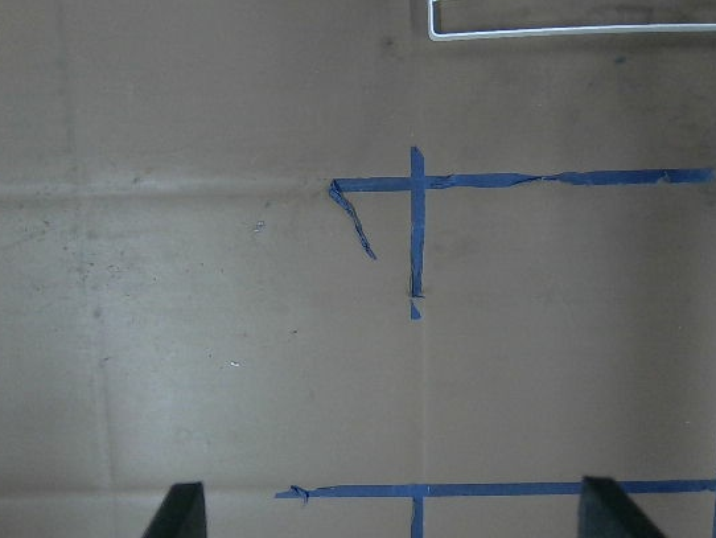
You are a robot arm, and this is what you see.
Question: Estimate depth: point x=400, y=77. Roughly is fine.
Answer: About 44 centimeters from the camera.

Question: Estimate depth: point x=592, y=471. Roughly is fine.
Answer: About 48 centimeters from the camera.

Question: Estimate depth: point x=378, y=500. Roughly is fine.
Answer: About 48 centimeters from the camera.

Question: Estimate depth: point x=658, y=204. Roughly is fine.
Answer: About 45 centimeters from the camera.

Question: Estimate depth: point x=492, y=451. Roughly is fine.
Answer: About 48 centimeters from the camera.

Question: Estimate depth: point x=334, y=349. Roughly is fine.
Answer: About 47 centimeters from the camera.

